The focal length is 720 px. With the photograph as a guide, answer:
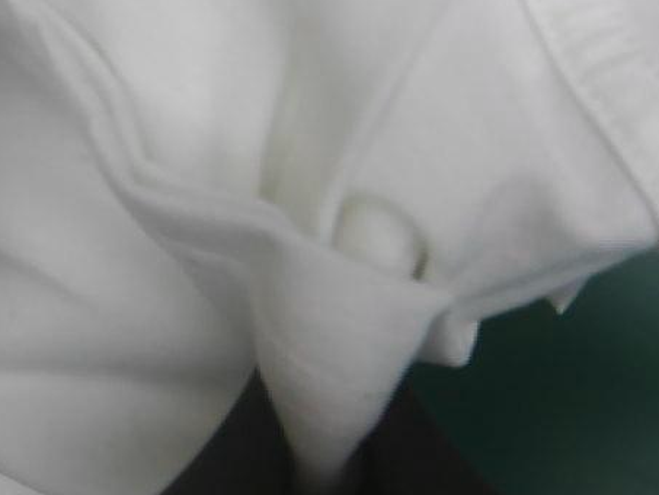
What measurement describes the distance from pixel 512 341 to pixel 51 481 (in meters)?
0.093

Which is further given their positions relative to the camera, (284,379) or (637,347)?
(637,347)

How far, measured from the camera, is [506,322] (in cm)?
12.6

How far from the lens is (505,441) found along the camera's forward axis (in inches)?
5.13

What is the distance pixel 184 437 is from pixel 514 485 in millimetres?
61

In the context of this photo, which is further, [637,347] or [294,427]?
[637,347]

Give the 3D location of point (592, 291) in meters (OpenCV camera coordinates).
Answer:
(0.044, 0.007, 0.122)

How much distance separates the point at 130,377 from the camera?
137mm

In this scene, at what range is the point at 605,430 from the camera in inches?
4.95

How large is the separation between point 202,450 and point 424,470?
26 millimetres

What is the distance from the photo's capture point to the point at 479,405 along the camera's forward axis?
0.428ft

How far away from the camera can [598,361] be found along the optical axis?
0.407ft

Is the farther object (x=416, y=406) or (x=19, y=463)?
(x=19, y=463)

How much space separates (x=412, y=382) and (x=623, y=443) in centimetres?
3.7

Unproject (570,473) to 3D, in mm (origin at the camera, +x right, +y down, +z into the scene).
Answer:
(42, 39, 129)

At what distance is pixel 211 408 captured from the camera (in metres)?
0.134

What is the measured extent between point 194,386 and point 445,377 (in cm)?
4.6

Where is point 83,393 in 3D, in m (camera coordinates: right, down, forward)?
(-0.047, 0.028, 0.140)

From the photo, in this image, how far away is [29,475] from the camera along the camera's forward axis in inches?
5.69

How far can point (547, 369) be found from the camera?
4.98 inches
